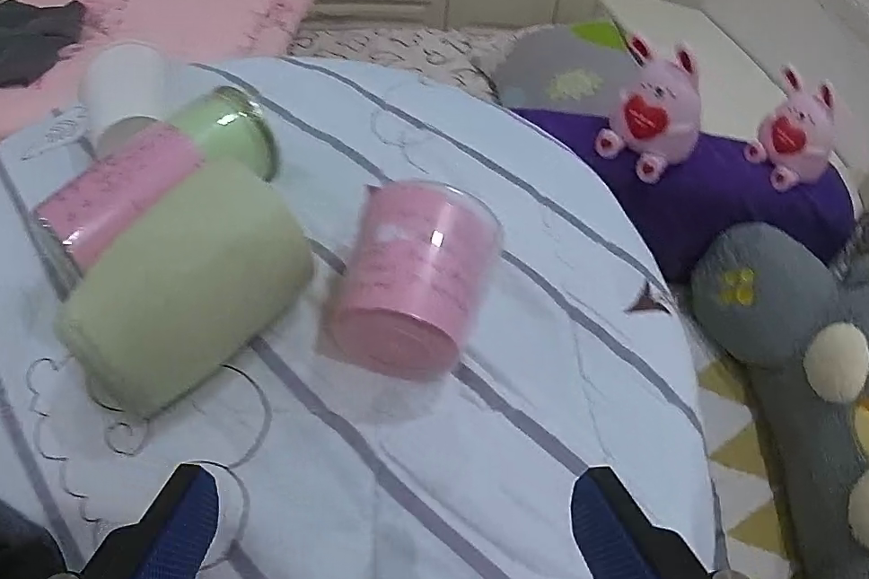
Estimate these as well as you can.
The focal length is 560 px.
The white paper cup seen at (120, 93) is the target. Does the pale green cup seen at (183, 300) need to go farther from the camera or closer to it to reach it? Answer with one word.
farther
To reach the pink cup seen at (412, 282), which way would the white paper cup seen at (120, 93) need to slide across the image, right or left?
right
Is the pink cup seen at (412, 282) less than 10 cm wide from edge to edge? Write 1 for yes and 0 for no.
1
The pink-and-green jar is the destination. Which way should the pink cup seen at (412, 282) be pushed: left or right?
left
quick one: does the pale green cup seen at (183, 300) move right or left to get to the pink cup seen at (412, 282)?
right
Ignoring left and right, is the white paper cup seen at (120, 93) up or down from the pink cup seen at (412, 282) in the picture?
up
